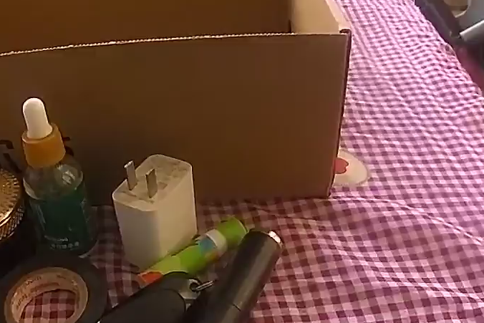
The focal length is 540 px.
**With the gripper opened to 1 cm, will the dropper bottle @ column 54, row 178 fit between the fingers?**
nope

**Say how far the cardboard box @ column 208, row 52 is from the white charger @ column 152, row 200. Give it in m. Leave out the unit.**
0.075

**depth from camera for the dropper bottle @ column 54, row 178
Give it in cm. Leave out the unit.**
25.1

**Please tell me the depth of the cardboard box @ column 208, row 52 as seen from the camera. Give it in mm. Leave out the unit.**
245

